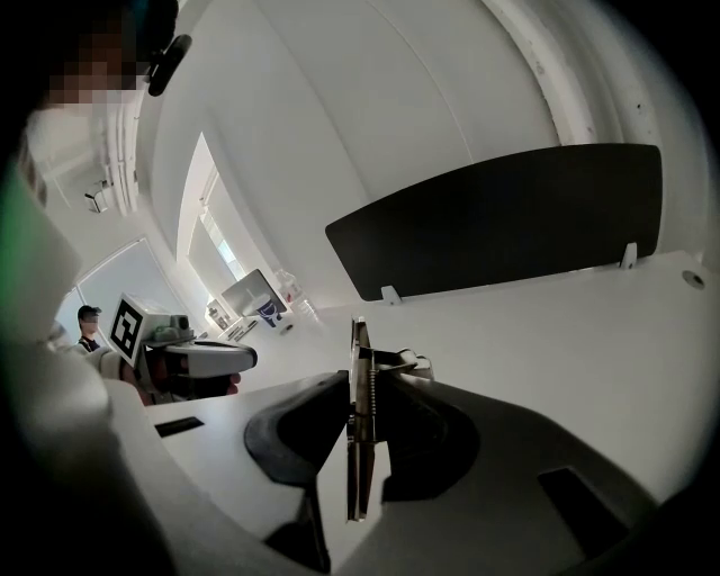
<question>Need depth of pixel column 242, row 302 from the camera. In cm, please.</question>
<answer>105.6 cm</answer>
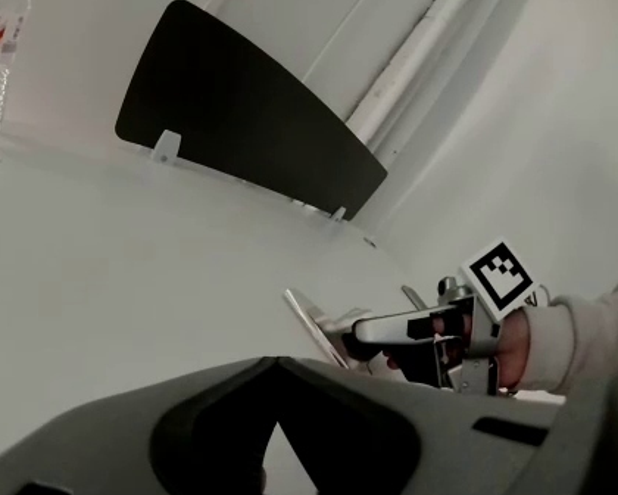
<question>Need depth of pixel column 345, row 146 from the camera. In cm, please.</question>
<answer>60.1 cm</answer>
